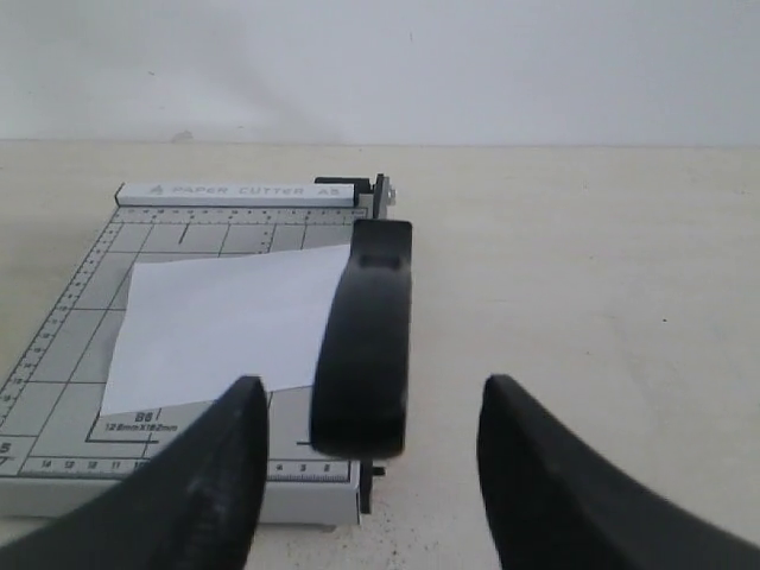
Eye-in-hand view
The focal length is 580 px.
The approach-axis offset between the TCP and the paper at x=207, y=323 is 7.3 inches.
The TCP must translate sideways to align with the paper, by 3.5 inches left.
